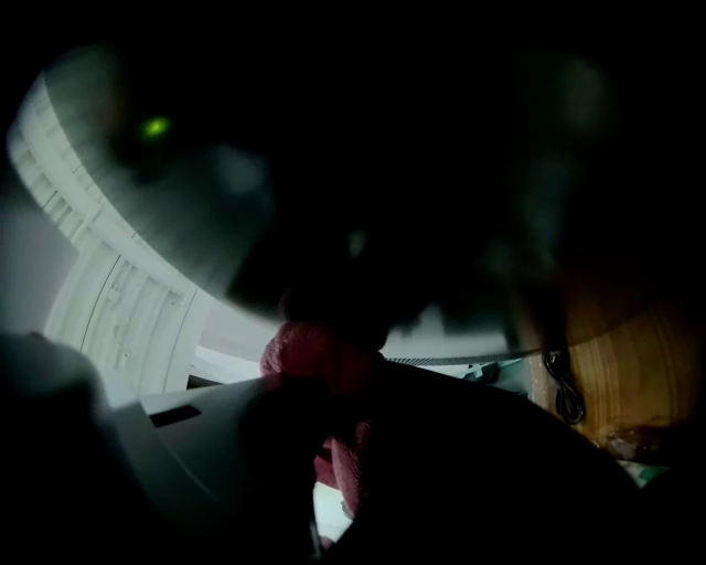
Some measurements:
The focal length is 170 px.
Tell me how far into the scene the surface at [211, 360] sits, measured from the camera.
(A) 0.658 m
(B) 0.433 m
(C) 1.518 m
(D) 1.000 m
(D) 1.000 m
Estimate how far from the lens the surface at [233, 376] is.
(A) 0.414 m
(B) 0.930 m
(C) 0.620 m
(B) 0.930 m
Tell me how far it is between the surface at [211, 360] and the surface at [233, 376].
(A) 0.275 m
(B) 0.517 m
(A) 0.275 m
